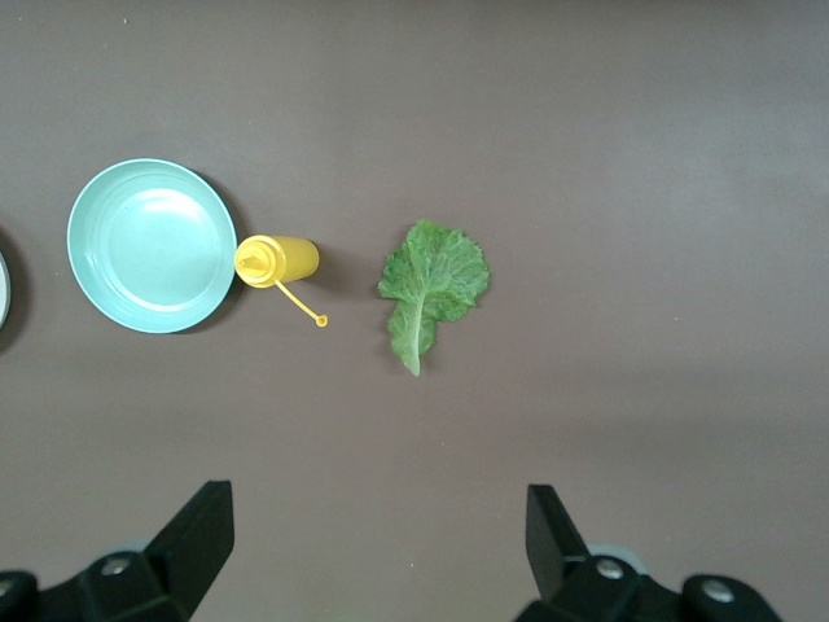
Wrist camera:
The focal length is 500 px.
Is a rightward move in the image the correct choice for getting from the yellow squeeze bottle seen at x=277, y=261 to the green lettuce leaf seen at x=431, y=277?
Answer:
yes
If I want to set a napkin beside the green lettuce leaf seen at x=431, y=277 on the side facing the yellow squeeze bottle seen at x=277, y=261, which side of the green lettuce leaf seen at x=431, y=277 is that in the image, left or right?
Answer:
left
